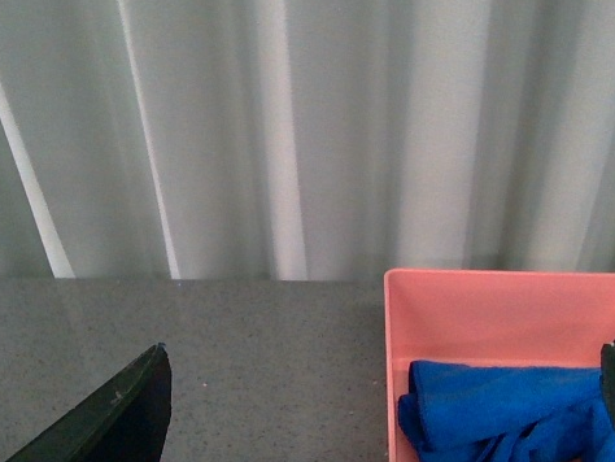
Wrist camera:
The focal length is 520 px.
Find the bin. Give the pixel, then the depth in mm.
x=462, y=299, 488 mm
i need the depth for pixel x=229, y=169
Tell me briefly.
640 mm from the camera.
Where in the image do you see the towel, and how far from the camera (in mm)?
x=527, y=435, 366 mm
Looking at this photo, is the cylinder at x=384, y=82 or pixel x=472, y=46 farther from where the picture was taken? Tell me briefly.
I can't tell, because I don't see any cylinder.
